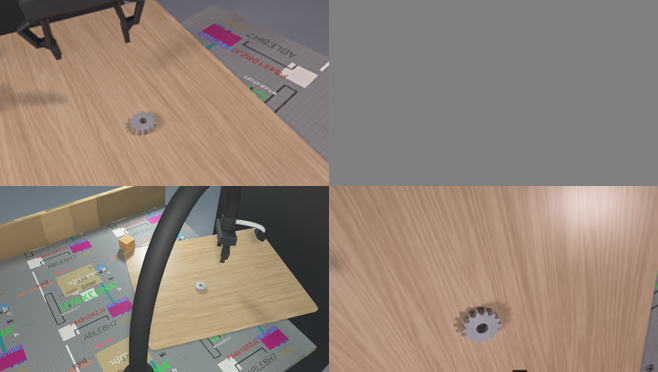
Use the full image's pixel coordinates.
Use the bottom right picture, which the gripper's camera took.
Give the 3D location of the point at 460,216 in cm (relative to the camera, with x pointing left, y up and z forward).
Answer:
(2.7, 5.0, 19.3)

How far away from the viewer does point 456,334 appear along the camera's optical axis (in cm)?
25.0

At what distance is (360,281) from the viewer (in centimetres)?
19.3

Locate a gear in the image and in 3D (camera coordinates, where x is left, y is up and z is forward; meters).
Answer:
(484,330), at (0.012, -0.053, 0.249)

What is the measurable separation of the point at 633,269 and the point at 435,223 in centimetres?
20.8

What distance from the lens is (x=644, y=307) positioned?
306 millimetres

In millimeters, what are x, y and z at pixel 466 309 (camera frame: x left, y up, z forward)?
(28, -31, 238)

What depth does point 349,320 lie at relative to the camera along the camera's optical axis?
206mm

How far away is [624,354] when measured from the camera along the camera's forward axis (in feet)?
1.134

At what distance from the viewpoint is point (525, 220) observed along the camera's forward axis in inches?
8.28

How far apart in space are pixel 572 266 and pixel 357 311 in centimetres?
20.8

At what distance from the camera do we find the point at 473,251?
210 mm

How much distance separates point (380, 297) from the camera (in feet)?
0.672
